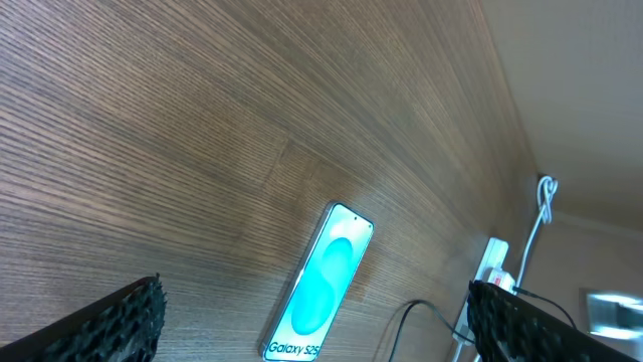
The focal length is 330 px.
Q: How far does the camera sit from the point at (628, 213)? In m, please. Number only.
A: 0.759
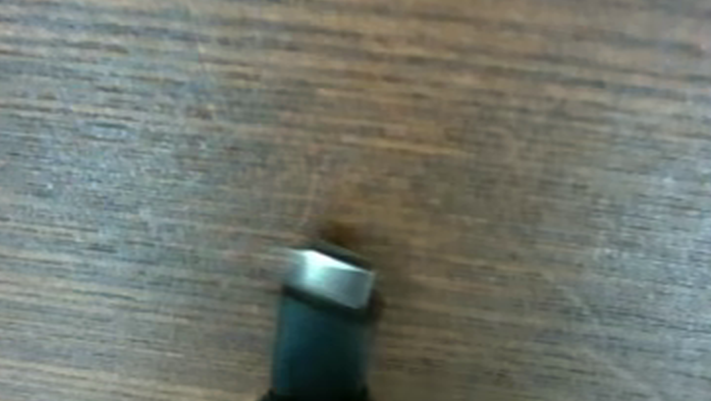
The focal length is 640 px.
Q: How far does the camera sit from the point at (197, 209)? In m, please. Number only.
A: 0.076
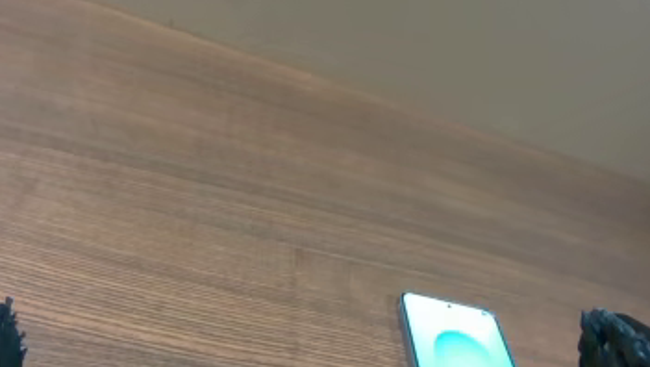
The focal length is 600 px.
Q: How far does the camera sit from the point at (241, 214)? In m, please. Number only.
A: 0.406
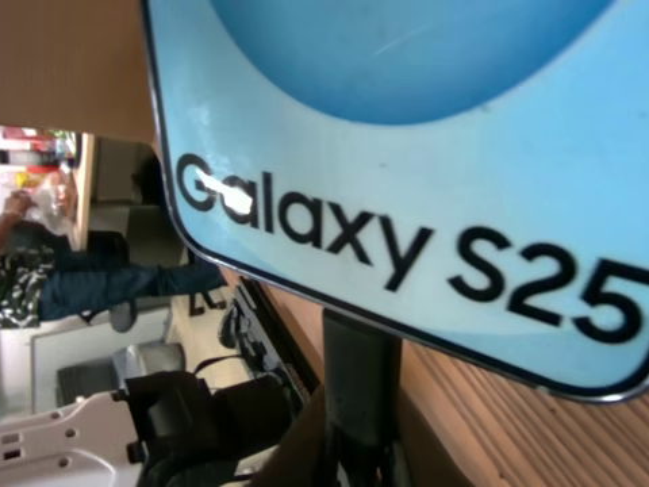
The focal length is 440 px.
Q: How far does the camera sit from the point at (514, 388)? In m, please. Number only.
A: 0.249
